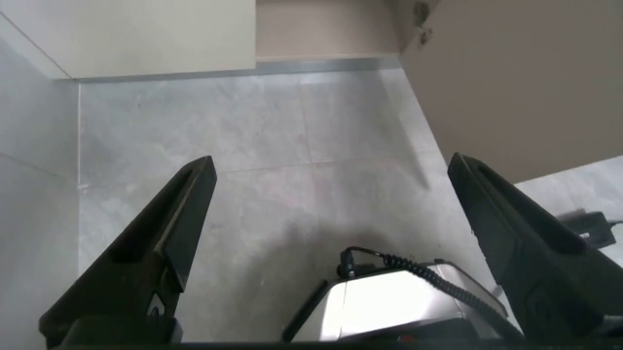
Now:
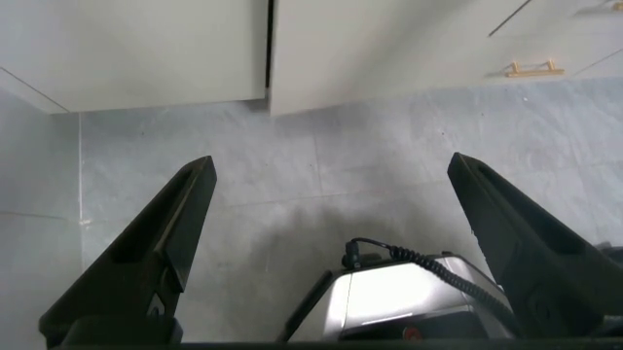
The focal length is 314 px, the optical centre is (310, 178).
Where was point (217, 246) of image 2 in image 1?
[211, 210]
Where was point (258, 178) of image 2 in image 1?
[249, 146]
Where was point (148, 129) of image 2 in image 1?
[144, 100]
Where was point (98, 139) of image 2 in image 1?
[96, 109]
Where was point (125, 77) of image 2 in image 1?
[124, 36]
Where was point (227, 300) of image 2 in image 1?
[220, 262]
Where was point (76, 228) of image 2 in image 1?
[74, 192]
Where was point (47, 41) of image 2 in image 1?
out of view
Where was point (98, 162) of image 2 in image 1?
[96, 131]
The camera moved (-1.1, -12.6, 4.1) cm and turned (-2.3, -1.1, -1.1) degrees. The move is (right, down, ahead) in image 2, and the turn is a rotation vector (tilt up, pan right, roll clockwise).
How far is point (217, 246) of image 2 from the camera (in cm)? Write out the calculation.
Same point in image 1: (211, 210)
Lens distortion: small
Without the rotation = (211, 210) rotated by (2.3, 1.1, 1.1) degrees = (217, 195)
Disparity in y = 195 - 246 = -51 px
Pixels from centre = 195 - 178 = 17 px
Depth = (focal length × move down - pixels from centre × move ahead) / disparity = (314 × (-12.6) - 17 × 4.1) / (-51) = (-3956.4 - 69.7) / (-51) = -4026.1 / (-51) = 78.9 cm
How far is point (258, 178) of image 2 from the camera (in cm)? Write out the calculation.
Same point in image 1: (249, 146)
Lens distortion: small
Without the rotation = (249, 146) rotated by (2.3, 1.1, 1.1) degrees = (256, 132)
Disparity in y = 132 - 178 = -46 px
Pixels from centre = 132 - 178 = -46 px
Depth = (focal length × move down - pixels from centre × move ahead) / disparity = (314 × (-12.6) - (-46) × 4.1) / (-46) = (-3956.4 - (-188.6)) / (-46) = -3767.8 / (-46) = 81.9 cm
